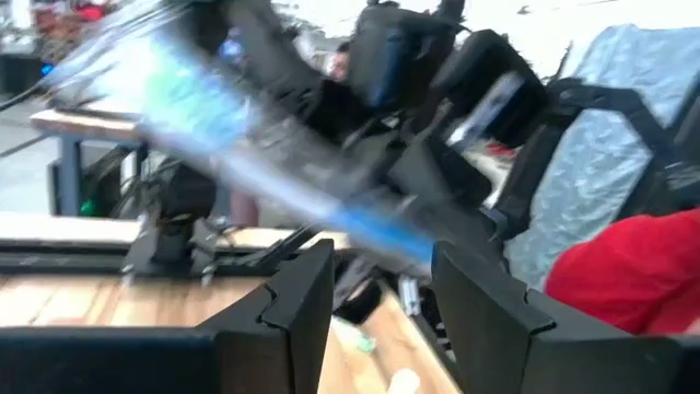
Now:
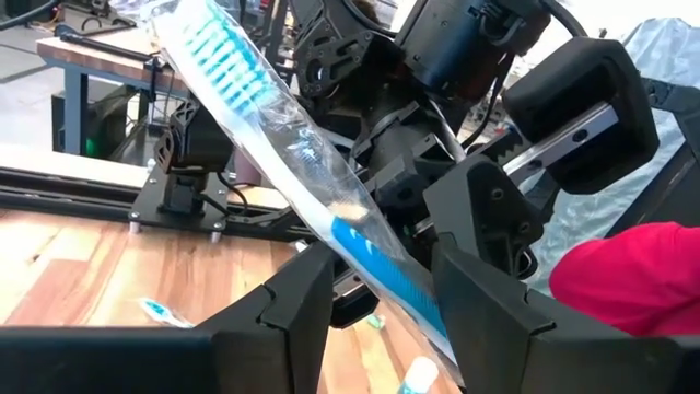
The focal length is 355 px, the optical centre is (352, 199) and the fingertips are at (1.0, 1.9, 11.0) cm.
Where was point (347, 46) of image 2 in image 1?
[302, 94]
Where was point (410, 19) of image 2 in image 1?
[349, 60]
